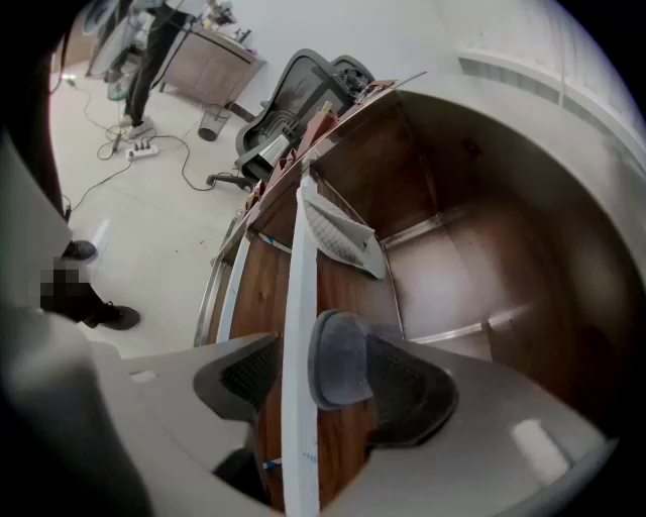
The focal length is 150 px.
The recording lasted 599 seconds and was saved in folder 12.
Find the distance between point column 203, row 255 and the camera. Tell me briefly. Looks like 73.9 centimetres.
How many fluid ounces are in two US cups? 16 fluid ounces
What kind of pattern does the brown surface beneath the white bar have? Wood grain
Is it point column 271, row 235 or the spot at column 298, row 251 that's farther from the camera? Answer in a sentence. Point column 271, row 235, it's more distant.
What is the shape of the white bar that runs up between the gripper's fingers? Long, narrow and straight
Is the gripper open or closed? Open
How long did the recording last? 599 seconds
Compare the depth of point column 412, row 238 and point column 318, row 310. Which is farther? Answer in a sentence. I think point column 412, row 238.
